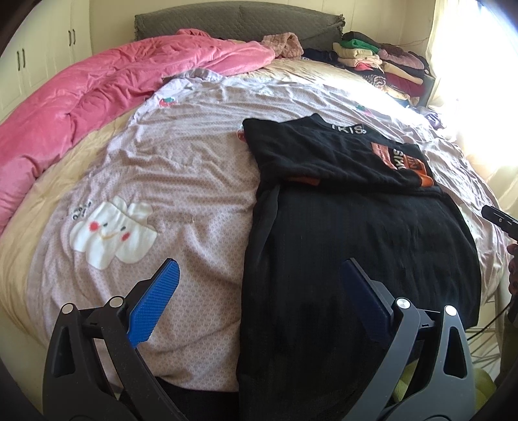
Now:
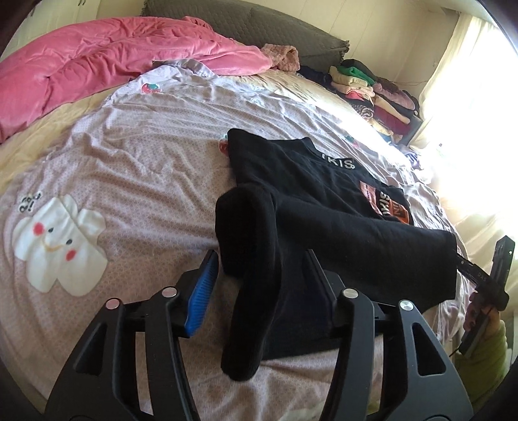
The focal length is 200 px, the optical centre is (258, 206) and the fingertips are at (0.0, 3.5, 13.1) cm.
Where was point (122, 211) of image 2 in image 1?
[165, 198]
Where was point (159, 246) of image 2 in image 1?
[197, 215]
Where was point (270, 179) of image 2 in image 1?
[283, 153]
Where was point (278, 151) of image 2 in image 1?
[288, 129]
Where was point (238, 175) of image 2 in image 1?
[256, 154]
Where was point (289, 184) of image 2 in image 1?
[300, 154]
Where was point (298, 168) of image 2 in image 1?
[308, 140]
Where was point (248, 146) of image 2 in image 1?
[261, 130]
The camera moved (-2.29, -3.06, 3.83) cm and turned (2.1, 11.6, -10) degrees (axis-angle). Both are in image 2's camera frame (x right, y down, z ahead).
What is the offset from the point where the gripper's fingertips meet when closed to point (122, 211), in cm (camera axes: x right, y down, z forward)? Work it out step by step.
In image 1: (165, 198)
Lens distortion: too large to triangulate
Depth ≈ 15.9 cm
Right of the camera ≈ -13.0 cm
Down from the camera ≈ 0.4 cm
From the fingertips = (right, down, depth) - fingertips = (-13.0, 0.4, 15.9) - (0.0, 3.5, 13.1) = (-13.0, -3.1, 2.8) cm
Between the fingers? no
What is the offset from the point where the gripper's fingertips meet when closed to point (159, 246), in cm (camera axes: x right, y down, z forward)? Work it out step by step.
In image 1: (197, 215)
Lens distortion: too large to triangulate
Depth ≈ 14.3 cm
Right of the camera ≈ -7.9 cm
Down from the camera ≈ 3.2 cm
From the fingertips = (right, down, depth) - fingertips = (-7.9, 3.2, 14.3) - (0.0, 3.5, 13.1) = (-7.9, -0.3, 1.2) cm
Between the fingers? no
